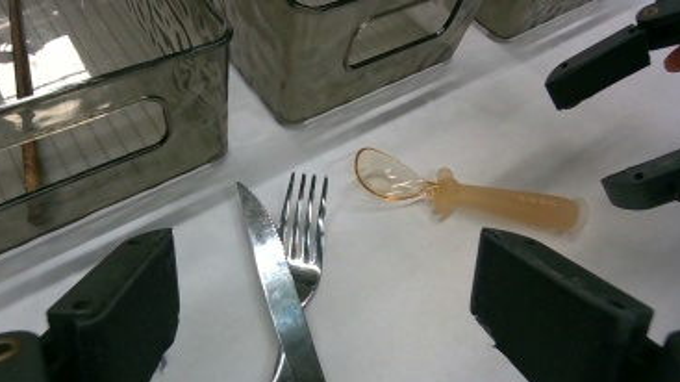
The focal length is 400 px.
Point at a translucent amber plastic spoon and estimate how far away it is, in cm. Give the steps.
Position in the image: (549, 212)
Endpoints: (356, 169), (581, 226)
Size in the image = √((581 - 356)² + (226 - 169)²) = 232 px
Physical size ≈ 12.7 cm
Distance from the camera = focal length × physical size / size in the image = 400 × 12.7 / 232 = 21.9 cm
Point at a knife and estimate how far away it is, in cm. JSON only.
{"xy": [301, 366], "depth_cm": 16.6}
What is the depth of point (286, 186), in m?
0.219
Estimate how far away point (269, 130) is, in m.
0.237
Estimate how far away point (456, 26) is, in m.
0.257
